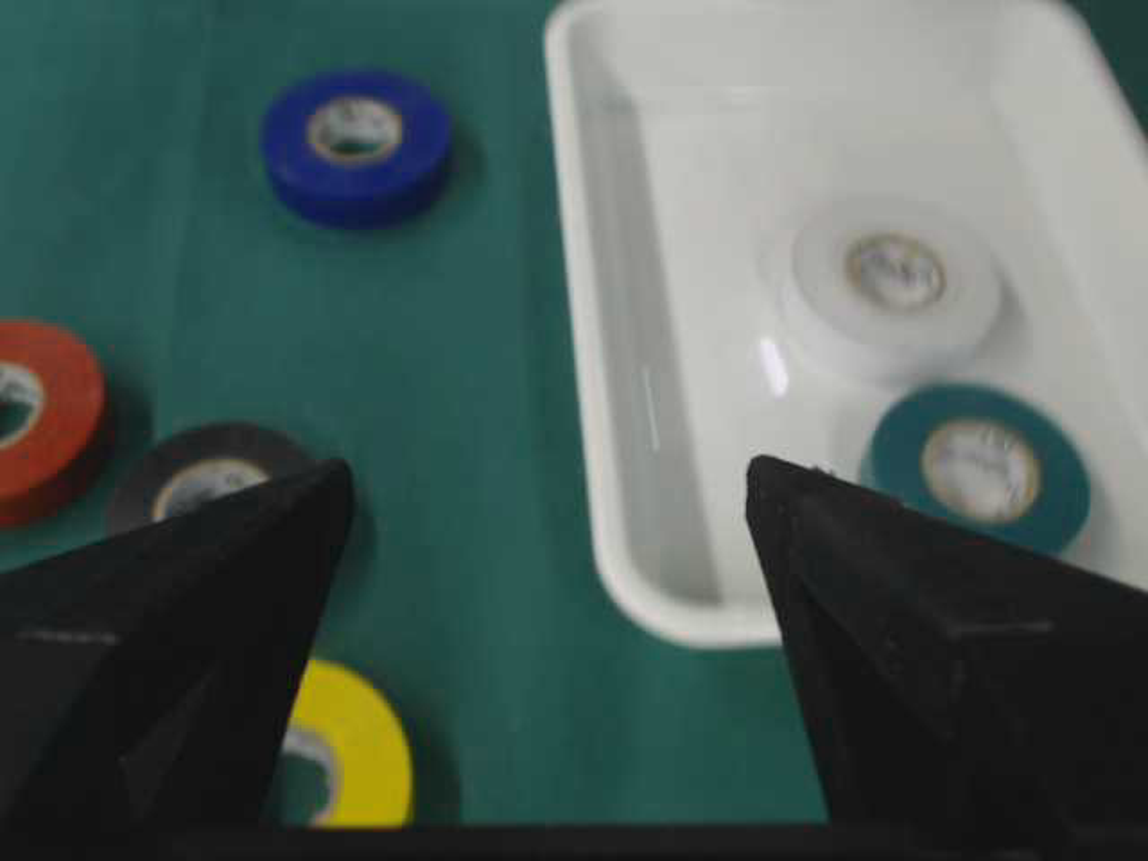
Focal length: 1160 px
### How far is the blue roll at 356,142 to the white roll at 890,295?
Approximately 22.1 cm.

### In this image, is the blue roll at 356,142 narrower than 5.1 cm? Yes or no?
No.

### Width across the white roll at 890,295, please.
It measures about 7.5 cm.

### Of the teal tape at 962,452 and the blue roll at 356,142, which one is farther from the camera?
That would be the blue roll.

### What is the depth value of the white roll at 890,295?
Around 42.1 cm.

